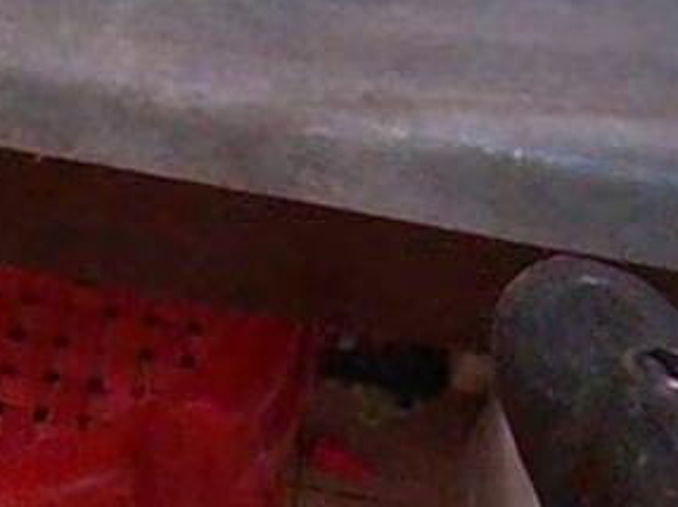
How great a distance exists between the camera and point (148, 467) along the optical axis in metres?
0.37

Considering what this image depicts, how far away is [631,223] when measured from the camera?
136 mm

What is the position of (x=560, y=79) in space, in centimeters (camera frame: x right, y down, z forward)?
(3.1, -2.5, 14.4)

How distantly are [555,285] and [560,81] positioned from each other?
5.4cm

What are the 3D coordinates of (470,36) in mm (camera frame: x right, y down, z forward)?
(19, -32, 147)

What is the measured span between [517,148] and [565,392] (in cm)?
5.3

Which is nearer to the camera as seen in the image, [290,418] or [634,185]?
[634,185]

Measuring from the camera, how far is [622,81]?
146mm

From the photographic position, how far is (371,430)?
3.068ft

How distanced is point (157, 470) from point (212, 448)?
2.4cm

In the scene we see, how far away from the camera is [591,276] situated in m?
0.10

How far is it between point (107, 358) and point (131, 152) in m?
0.26

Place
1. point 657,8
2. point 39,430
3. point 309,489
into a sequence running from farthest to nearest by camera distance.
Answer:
point 309,489 > point 39,430 > point 657,8

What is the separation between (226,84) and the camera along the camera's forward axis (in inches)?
5.22

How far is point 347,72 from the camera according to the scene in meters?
0.14

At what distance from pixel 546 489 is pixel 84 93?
0.08 m

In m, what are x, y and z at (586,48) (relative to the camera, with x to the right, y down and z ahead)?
(0.036, -0.030, 0.149)

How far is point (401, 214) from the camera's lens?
13.7cm

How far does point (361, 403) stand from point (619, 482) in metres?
0.88

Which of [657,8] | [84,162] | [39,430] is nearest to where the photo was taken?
[84,162]

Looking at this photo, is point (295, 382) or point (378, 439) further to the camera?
point (378, 439)

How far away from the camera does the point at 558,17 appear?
0.502 ft
